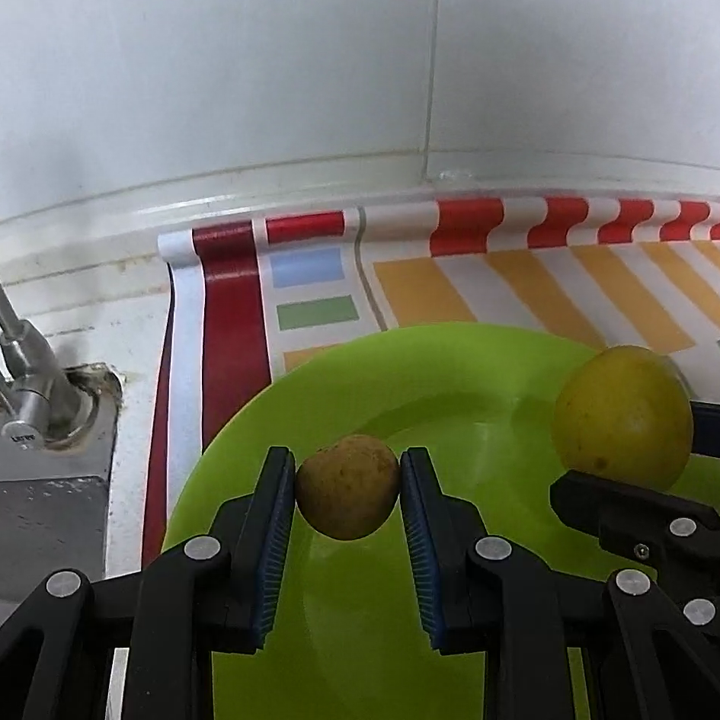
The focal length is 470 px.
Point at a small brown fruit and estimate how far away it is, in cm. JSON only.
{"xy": [350, 482], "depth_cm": 10.8}
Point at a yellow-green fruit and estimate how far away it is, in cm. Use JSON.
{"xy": [625, 424], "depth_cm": 11.1}
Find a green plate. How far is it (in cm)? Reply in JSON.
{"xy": [345, 716], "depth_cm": 10.4}
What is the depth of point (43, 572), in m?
0.154
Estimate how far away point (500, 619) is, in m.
0.061
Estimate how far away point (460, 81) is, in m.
0.229
